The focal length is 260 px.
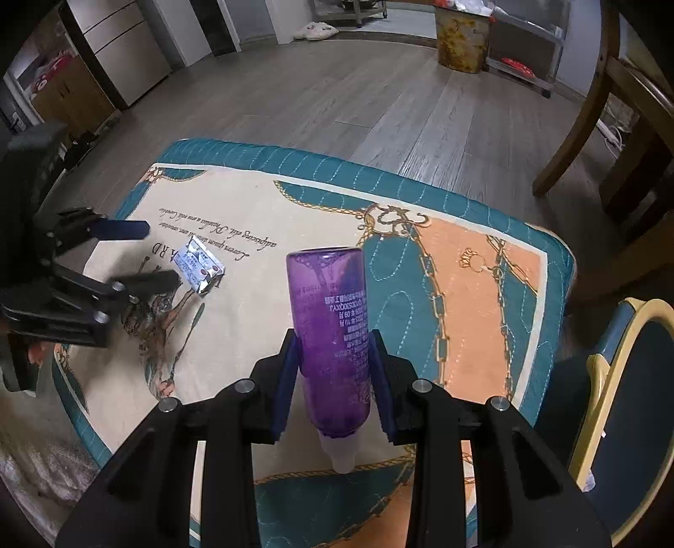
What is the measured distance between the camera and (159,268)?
210 millimetres

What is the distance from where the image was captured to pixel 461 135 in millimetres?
542

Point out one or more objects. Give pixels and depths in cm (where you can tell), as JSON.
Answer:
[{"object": "flowered trash bin", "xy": [461, 42]}, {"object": "packet", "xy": [197, 267], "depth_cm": 19.1}, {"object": "purple plastic bottle", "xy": [331, 320], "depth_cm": 9.8}]

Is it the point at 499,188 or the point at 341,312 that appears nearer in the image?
the point at 341,312

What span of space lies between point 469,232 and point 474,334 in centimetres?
7.5

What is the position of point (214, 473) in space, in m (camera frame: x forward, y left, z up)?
(0.042, 0.028, -0.046)

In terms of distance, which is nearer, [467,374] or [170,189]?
[467,374]

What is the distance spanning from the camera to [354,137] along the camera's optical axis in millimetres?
578

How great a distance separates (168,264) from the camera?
21.0cm

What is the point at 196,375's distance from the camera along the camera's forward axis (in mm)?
164

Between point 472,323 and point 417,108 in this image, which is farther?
point 417,108

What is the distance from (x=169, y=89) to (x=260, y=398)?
2175 mm

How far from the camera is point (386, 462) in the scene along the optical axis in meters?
0.124

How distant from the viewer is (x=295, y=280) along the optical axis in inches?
3.98

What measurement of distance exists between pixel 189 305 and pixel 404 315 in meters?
0.168

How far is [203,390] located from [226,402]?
0.120 meters

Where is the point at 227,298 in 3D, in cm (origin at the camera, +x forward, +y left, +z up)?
(18.6, 8.2, -1.8)

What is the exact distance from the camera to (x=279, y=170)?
227 millimetres
